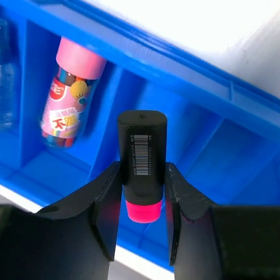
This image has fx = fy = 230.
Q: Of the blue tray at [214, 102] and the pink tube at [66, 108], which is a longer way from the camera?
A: pink tube
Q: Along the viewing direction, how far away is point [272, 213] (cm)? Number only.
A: 3.2
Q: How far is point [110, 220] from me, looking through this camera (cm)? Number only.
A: 10.2
